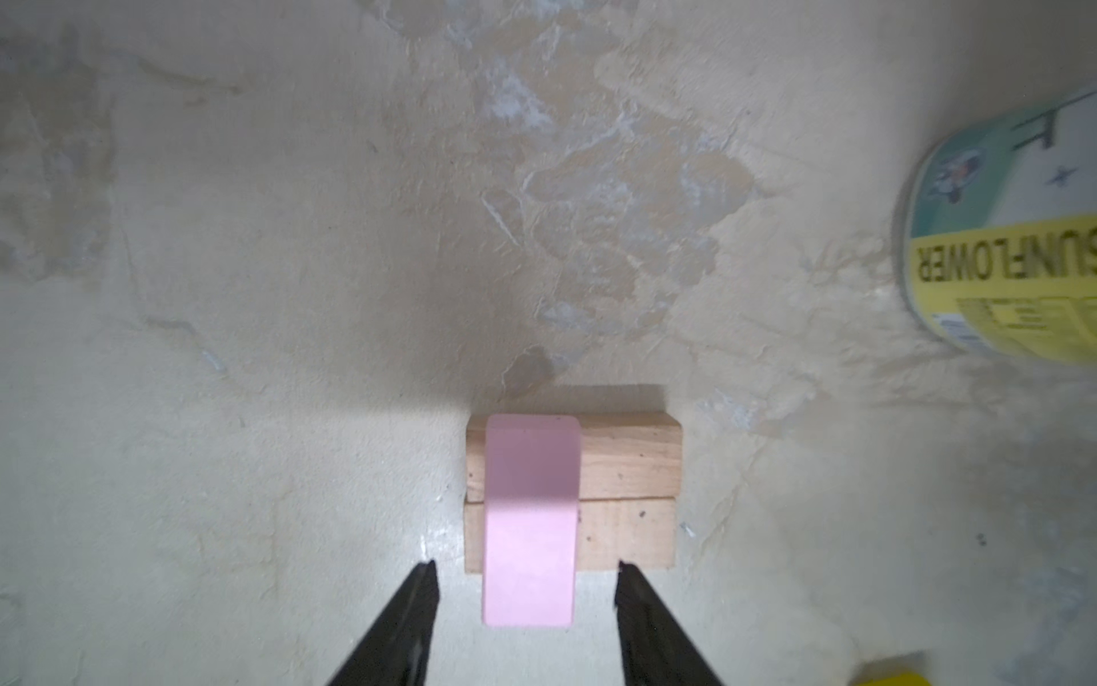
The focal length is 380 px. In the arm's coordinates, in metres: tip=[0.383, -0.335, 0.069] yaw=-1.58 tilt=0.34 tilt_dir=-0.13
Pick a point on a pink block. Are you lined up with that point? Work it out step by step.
Pink block: pixel (531, 451)
Spot straight below the gripper: (520, 499)
Offset right in the image ≈ 0.003 m
Offset up in the image ≈ 0.015 m
Image right, in the arm's axes = (cos(yaw), sin(yaw)) = (cos(-1.58), sin(-1.58)) = (-0.009, -1.000)
Image up, in the arm's axes = (-sin(yaw), cos(yaw)) = (1.000, -0.009)
Move = offset right * image right + offset up * image up = 0.003 * (-0.009, -1.000) + 0.015 * (1.000, -0.009) = (0.015, -0.003) m
Target = tip + move = (0.383, -0.335) + (0.015, -0.003) = (0.398, -0.338) m
Distance to move = sqrt(0.015^2 + (-0.003)^2) = 0.015 m
Lined up (within 0.02 m)? 0.015 < 0.02, so yes
